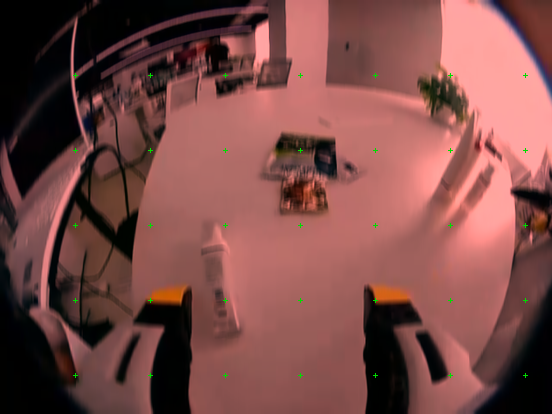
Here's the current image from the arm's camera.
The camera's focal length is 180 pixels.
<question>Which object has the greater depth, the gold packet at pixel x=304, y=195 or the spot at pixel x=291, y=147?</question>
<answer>Farther: the spot at pixel x=291, y=147</answer>
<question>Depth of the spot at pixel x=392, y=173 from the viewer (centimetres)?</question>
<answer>Close to 28.4 cm.</answer>
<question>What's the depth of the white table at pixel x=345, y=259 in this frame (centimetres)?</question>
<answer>The depth is 18.3 cm.</answer>
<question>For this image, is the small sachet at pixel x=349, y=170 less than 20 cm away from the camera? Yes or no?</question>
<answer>No</answer>
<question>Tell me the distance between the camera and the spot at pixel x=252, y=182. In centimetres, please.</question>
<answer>It's 27.4 cm away.</answer>
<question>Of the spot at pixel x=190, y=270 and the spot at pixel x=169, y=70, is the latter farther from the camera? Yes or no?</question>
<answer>Yes</answer>
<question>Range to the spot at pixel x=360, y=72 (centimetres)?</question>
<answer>It's roughly 223.2 cm from the lens.</answer>
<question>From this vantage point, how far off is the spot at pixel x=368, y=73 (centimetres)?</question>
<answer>212.3 cm from the camera.</answer>
